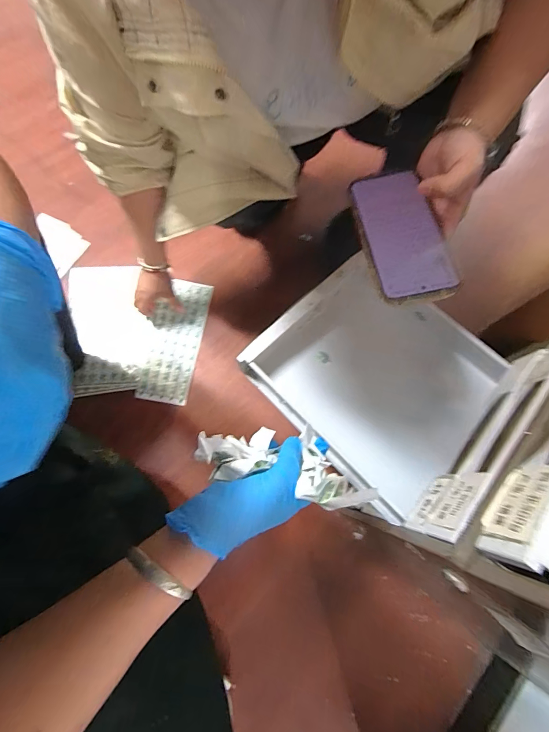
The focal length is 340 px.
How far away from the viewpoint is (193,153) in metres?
0.47

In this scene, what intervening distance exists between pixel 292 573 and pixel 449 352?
0.49m

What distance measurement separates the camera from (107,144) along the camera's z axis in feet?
1.44

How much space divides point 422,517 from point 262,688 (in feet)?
1.42

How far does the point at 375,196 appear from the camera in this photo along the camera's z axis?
36.9 cm

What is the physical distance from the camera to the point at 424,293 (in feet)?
1.03

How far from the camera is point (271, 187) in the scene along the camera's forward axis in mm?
457

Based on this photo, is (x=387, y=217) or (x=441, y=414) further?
(x=441, y=414)

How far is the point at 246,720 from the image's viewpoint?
0.51 m

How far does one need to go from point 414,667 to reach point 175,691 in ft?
1.61

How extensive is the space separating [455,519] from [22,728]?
0.34 m

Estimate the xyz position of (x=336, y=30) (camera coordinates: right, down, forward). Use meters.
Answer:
(0.053, -0.287, 0.290)

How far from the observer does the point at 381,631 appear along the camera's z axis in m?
0.61

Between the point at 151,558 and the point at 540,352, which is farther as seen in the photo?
the point at 540,352

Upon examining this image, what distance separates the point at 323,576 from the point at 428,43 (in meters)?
0.77

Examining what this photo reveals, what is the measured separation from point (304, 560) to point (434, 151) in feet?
2.23

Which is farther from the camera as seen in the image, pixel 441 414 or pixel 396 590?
pixel 396 590

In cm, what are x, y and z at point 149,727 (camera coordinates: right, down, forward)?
(-9.8, 28.4, 26.6)

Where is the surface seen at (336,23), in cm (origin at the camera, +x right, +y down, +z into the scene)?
(5.2, -28.8, 28.5)

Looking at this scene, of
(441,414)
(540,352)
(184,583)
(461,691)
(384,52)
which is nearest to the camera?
(184,583)

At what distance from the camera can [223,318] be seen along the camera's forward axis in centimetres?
77.1

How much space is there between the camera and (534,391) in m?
0.35

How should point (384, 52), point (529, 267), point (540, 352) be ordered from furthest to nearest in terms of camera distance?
point (529, 267) > point (540, 352) > point (384, 52)
